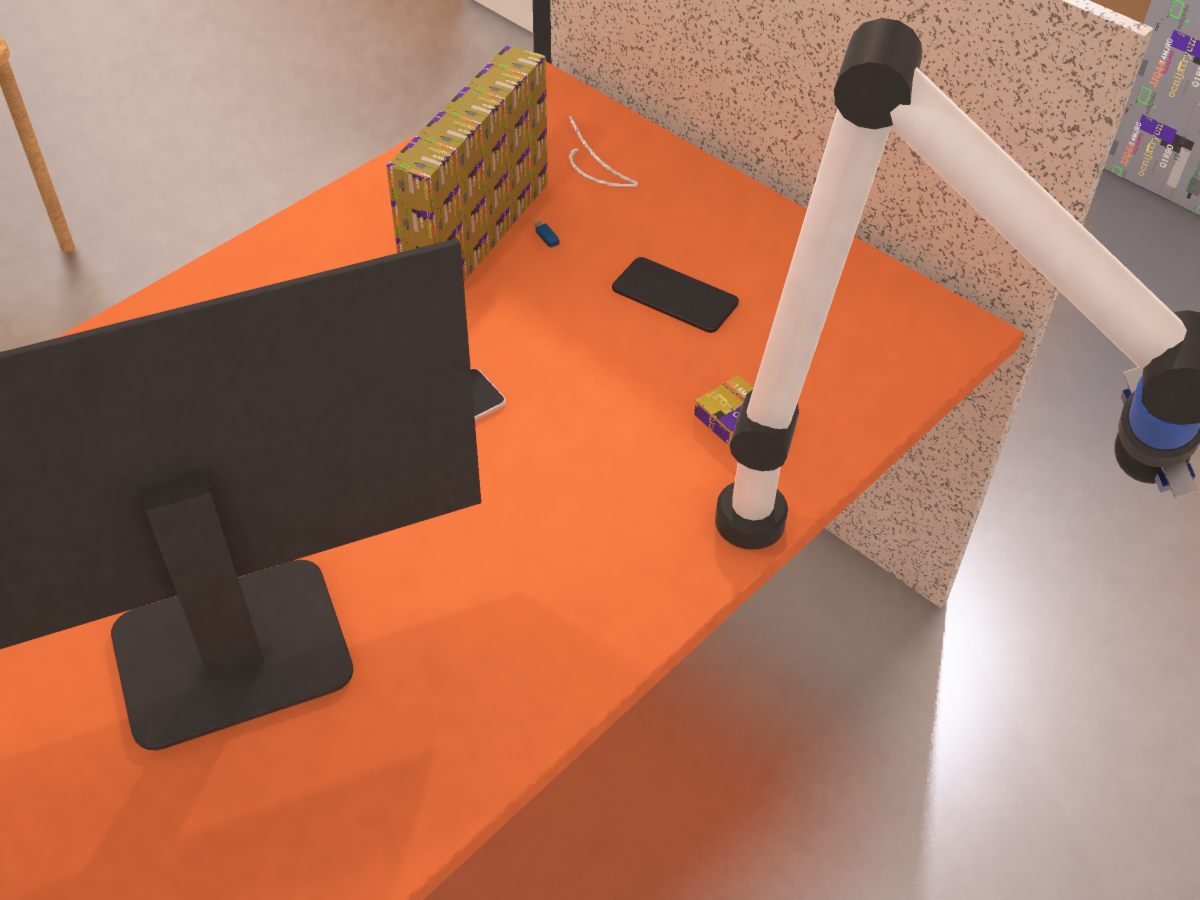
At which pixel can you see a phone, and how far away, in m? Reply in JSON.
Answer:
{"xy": [675, 294], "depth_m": 1.743}

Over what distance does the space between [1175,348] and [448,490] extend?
670 mm

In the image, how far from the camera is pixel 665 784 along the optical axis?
1984 mm

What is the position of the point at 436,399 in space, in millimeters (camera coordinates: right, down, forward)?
(-148, -46, 1234)

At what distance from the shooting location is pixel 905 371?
1670mm

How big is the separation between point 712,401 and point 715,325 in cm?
15.1

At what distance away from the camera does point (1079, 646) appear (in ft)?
7.060

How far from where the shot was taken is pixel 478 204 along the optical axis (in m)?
1.722

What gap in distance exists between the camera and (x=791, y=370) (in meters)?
1.291

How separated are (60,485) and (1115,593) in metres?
1.699

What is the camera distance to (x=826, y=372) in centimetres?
166.7

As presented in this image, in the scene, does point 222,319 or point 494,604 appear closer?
point 222,319

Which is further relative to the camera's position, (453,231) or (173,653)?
(453,231)

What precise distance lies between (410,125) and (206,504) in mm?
2007

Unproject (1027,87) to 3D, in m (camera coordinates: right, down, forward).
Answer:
(0.485, -0.411, 1.546)

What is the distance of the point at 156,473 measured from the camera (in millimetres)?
1165

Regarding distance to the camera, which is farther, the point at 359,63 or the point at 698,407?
the point at 359,63

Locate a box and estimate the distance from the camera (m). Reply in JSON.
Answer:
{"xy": [475, 161], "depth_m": 1.671}

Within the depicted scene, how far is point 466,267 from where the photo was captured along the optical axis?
1.756 metres
